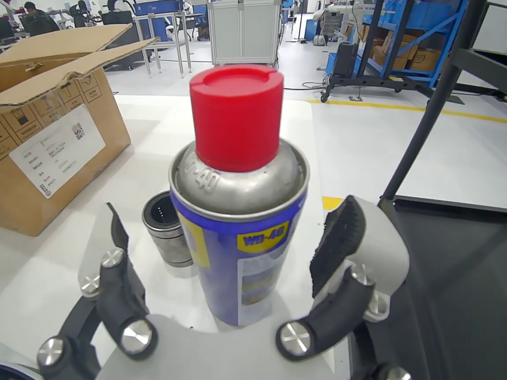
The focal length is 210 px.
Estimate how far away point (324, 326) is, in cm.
6.0
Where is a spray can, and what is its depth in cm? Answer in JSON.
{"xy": [239, 182], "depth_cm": 8.1}
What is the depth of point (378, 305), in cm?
6.8
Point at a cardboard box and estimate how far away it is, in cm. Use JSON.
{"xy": [38, 124], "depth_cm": 24.8}
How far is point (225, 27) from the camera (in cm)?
294.0
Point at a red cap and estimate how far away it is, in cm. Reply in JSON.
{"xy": [235, 101], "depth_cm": 6.4}
